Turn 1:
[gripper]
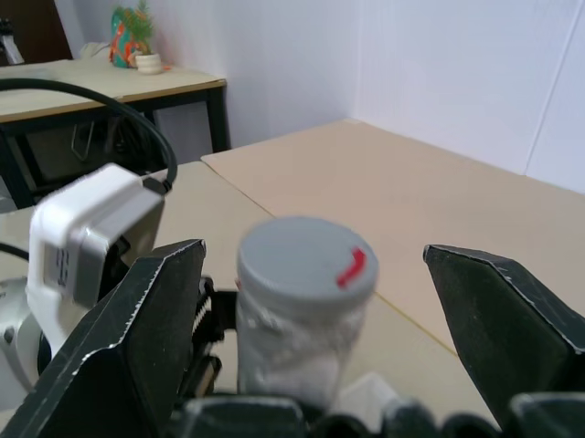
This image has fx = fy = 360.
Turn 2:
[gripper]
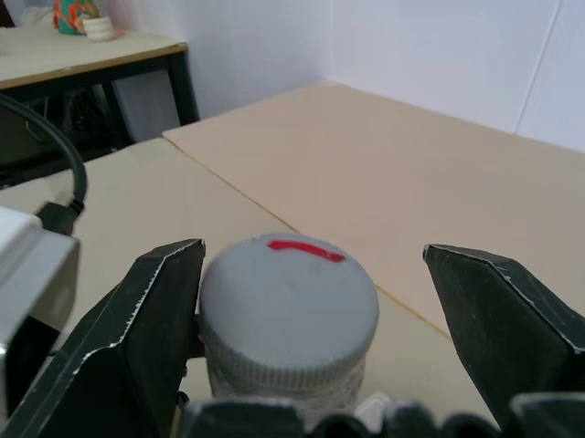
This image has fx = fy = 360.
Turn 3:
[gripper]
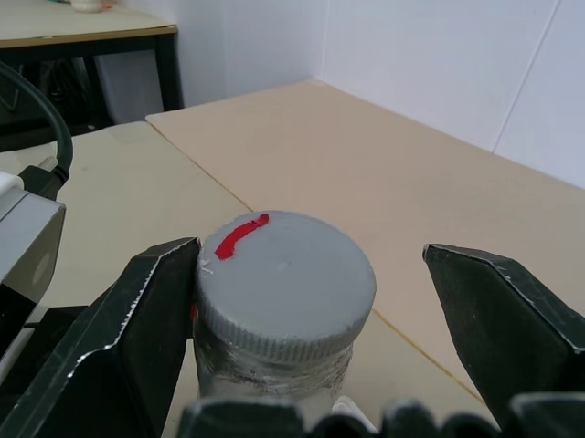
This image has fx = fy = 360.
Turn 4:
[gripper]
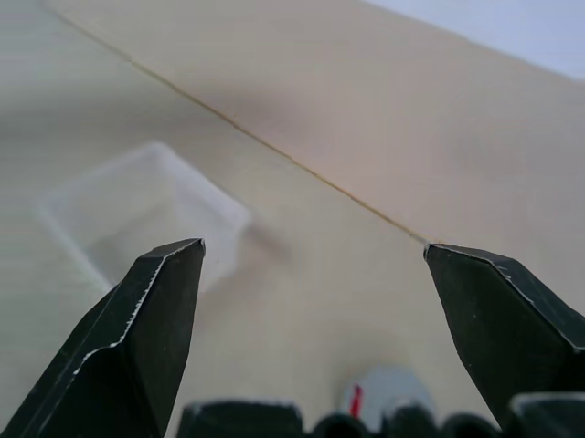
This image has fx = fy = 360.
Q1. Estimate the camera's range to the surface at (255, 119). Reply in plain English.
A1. Roughly 0.338 meters from the viewpoint.

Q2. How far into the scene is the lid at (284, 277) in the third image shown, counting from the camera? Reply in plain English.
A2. 0.080 meters from the camera.

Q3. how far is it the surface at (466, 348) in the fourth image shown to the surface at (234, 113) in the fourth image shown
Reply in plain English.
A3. My estimate is 0.305 meters.

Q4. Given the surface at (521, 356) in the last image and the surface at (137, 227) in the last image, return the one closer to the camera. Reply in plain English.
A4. The surface at (521, 356) in the last image is closer to the camera.

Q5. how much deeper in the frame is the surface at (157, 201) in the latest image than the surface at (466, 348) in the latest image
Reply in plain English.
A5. It's 0.169 meters deeper.

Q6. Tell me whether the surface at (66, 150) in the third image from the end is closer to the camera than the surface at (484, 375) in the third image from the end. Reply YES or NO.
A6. NO

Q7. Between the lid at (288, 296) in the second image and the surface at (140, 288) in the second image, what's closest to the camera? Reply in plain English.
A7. The surface at (140, 288) in the second image sits closer.

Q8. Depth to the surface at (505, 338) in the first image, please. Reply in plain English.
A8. The surface at (505, 338) in the first image sits about 0.070 meters away.

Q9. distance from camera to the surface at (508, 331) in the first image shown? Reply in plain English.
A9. About 0.069 meters from the camera.

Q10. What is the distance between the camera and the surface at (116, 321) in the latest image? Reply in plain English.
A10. I'd say 0.061 meters.

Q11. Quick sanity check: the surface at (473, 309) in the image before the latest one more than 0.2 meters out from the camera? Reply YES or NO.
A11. NO

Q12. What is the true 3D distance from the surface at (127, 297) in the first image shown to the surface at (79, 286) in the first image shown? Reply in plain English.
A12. Estimated: 0.083 meters.

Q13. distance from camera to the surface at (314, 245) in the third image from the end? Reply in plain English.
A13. Somewhere near 0.104 meters.

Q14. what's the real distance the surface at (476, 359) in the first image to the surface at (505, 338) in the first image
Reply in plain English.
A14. That's roughly 0.012 meters.

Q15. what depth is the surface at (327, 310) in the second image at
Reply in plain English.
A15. Close to 0.086 meters.

